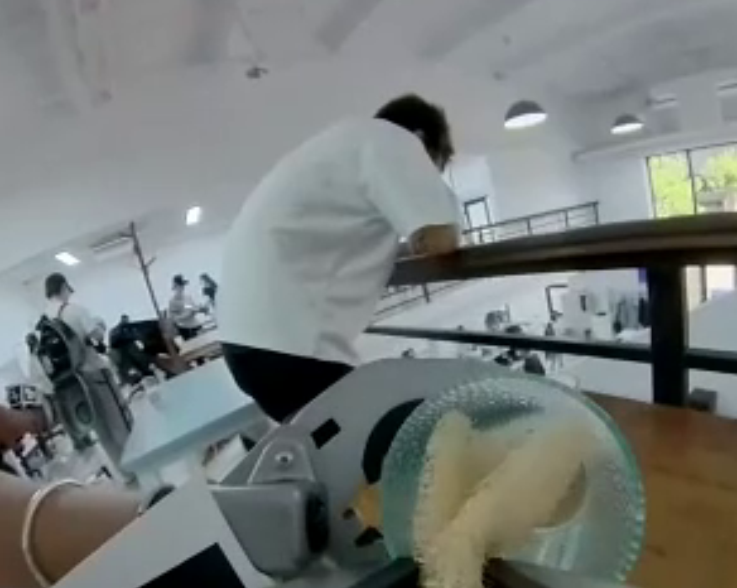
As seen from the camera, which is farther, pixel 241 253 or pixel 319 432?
pixel 241 253

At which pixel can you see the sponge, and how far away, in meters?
(460, 581), 0.076 meters

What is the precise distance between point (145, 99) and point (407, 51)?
102.41 inches

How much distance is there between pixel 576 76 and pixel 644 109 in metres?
1.135

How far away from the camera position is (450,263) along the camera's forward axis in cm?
90.9

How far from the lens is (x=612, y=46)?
368.4 centimetres

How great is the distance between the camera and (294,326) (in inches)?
33.81

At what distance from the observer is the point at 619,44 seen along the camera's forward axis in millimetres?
3604

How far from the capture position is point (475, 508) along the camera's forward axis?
8.7 centimetres

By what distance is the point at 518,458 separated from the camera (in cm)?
9.4

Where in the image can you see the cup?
(601,511)

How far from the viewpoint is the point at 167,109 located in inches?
136.46

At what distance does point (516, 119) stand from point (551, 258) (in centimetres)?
391.5

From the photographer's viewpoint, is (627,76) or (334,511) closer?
(334,511)

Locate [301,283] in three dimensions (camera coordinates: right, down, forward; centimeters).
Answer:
(-14.5, -2.3, 85.5)

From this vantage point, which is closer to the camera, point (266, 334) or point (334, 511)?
point (334, 511)

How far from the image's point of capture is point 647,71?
392.9cm

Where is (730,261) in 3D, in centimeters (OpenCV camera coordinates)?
(49.2, -7.2, 39.2)

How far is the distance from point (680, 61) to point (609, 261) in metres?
5.284
